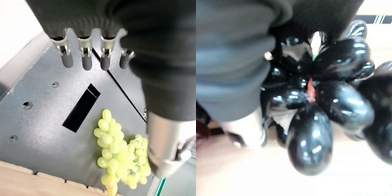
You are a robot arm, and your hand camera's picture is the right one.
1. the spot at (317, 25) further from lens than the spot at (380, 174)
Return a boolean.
False
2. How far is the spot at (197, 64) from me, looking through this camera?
1.6 in
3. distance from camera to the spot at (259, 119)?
2.9 in
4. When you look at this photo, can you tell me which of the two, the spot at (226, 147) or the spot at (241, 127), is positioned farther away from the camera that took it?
The spot at (226, 147)
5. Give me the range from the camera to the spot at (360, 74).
3.1 in
